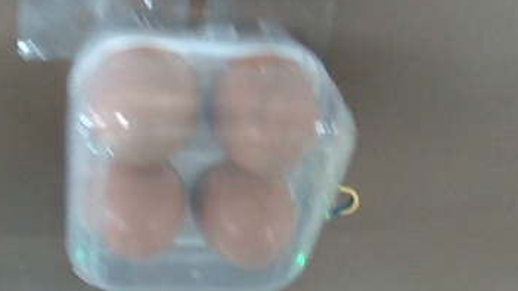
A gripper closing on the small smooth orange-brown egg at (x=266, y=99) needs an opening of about 4.1 cm.
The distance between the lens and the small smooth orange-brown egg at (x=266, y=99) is 22.3 cm.
